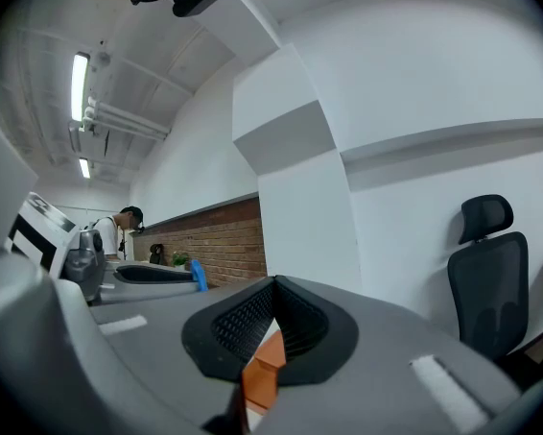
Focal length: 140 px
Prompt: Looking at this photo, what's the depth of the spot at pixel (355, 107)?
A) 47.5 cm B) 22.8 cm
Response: A)

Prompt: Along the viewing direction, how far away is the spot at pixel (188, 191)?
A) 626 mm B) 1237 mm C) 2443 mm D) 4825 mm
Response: B)

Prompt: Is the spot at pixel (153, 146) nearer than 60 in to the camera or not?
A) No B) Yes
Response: A)

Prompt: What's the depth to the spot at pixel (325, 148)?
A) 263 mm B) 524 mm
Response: B)

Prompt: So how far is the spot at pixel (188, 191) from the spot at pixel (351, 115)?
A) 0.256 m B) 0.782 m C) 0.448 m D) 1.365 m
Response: D)

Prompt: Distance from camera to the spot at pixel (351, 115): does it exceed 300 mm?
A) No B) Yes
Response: B)

